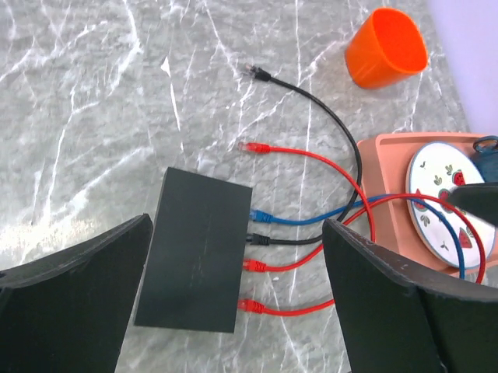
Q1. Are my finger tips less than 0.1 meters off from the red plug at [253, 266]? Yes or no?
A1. No

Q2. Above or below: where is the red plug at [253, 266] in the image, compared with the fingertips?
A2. Below

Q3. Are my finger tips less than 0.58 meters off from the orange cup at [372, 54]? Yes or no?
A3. Yes

